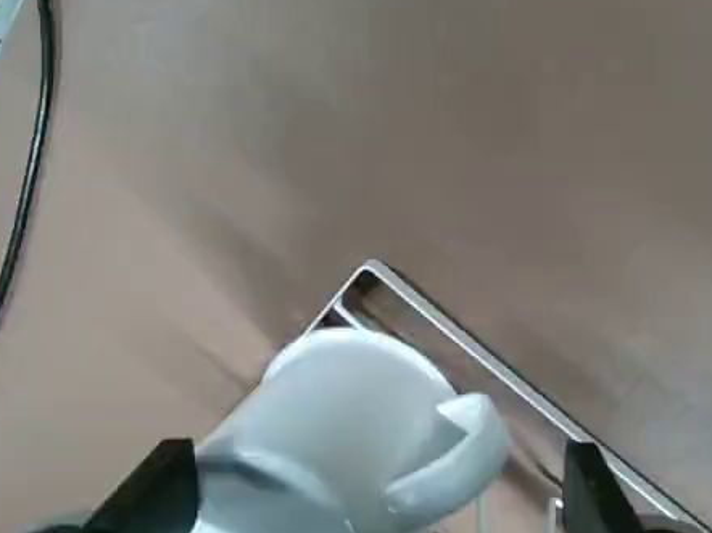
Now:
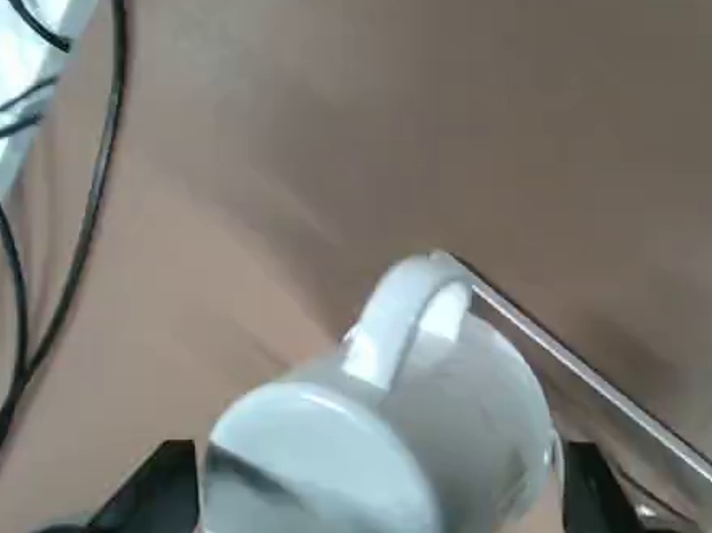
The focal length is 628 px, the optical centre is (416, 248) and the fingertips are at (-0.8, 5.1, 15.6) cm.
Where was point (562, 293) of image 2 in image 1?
[485, 296]
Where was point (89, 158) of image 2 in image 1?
[20, 159]
